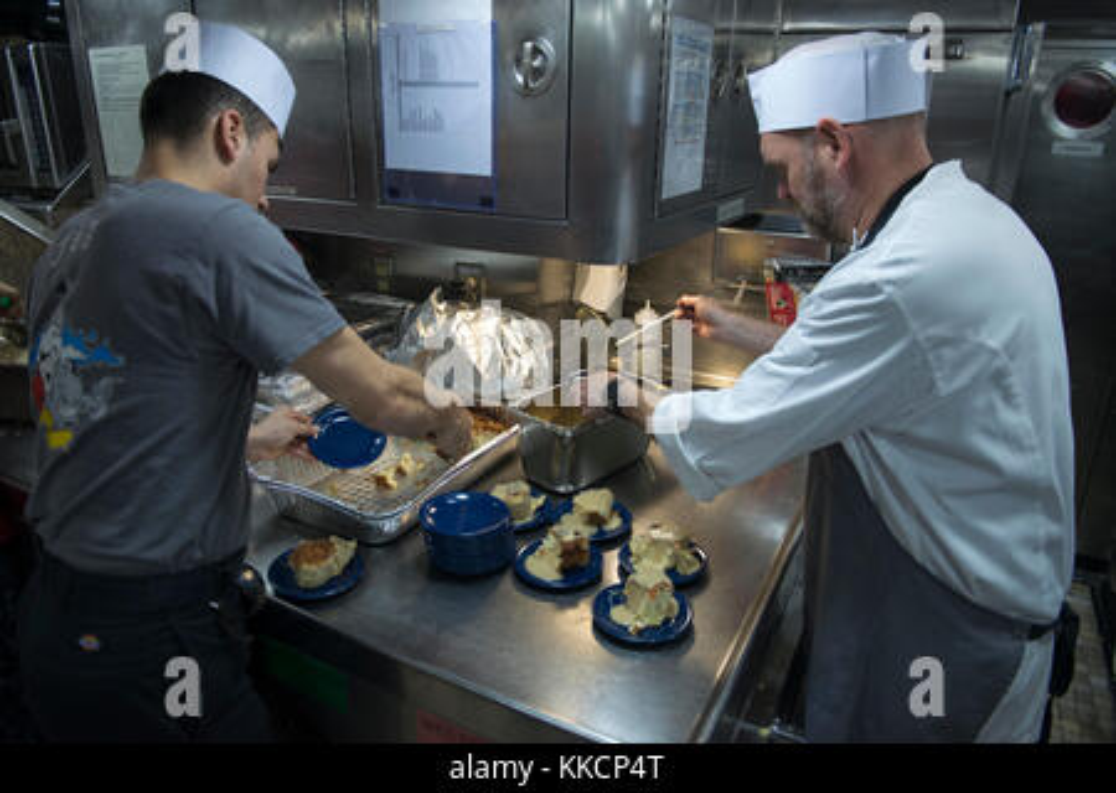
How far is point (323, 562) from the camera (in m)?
1.294
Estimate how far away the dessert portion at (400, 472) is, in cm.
160.1
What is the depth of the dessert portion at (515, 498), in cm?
147.7
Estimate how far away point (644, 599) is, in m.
1.190
